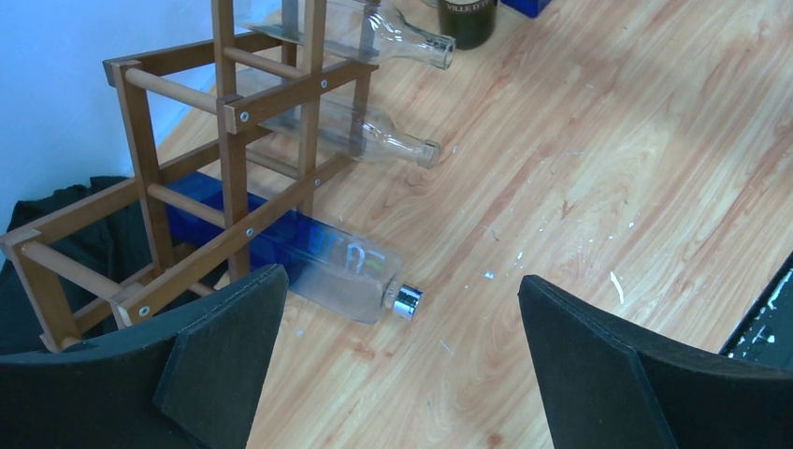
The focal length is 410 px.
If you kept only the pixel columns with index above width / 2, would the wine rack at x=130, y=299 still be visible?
No.

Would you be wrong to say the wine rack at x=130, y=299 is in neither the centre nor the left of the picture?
Yes.

